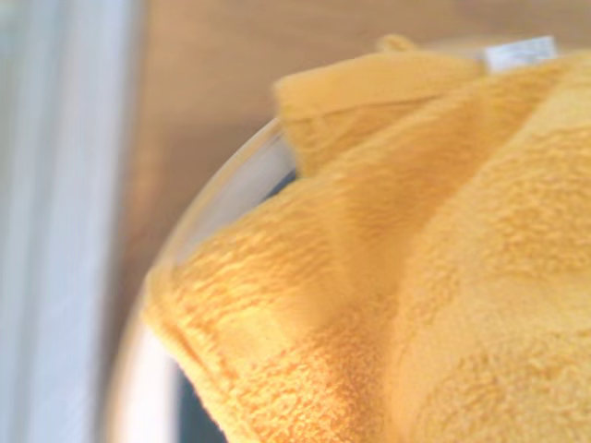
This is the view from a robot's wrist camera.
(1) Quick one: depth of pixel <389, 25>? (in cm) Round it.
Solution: 22 centimetres.
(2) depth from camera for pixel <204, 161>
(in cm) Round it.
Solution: 21 centimetres.
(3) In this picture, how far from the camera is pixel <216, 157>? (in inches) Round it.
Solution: 8 inches.
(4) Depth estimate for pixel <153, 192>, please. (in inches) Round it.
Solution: 8 inches.
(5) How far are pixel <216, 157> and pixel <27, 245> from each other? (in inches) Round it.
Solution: 3 inches.
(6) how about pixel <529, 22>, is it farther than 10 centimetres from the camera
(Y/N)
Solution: Y.
